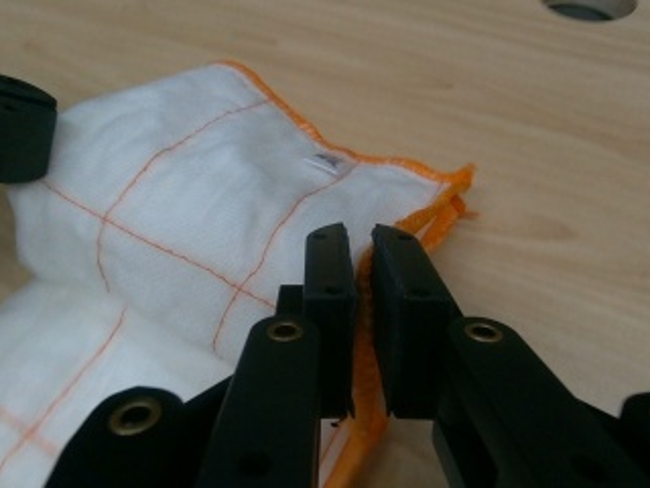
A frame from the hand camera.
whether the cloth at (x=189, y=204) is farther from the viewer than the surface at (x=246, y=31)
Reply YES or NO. NO
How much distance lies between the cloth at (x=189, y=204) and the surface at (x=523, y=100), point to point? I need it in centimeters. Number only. 16.2
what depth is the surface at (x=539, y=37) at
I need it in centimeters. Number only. 23.1
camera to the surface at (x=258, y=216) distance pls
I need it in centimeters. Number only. 12.6
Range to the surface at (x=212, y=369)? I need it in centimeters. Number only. 12.5
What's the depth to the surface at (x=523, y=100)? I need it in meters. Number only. 0.205
